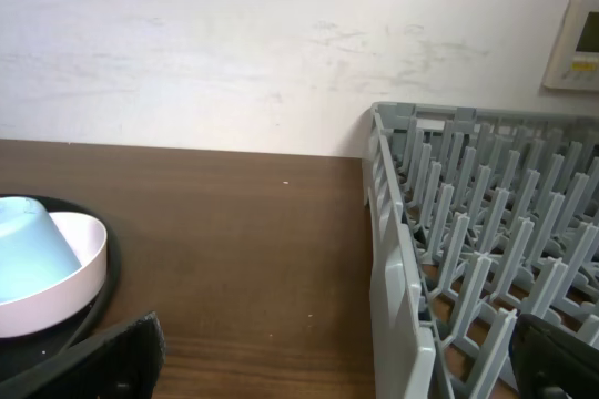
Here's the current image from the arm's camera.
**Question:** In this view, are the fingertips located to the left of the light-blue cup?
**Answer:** Nope

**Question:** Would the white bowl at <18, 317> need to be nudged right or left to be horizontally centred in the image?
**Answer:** Right

